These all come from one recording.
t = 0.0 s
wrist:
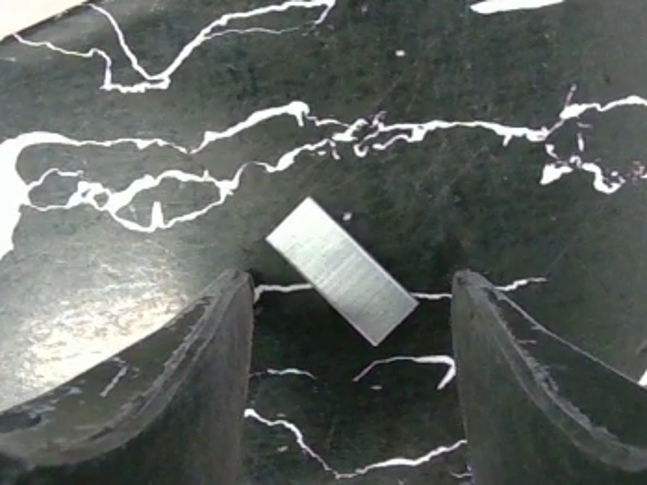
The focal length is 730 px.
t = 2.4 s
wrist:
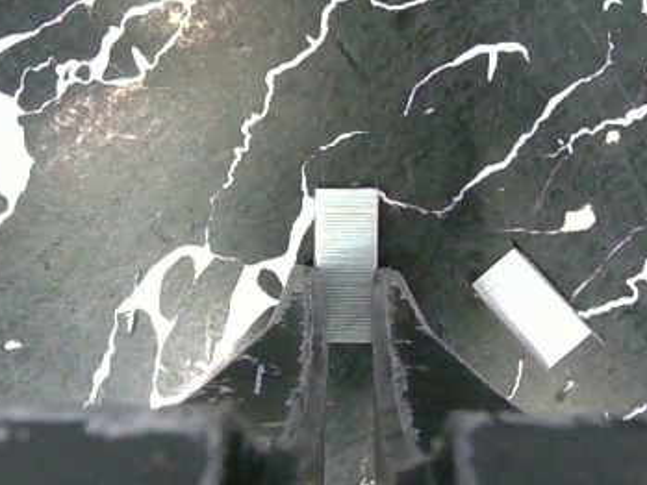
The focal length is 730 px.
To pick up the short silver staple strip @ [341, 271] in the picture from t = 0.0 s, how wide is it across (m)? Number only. 0.013
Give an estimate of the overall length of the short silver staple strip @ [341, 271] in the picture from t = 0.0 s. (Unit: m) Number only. 0.033
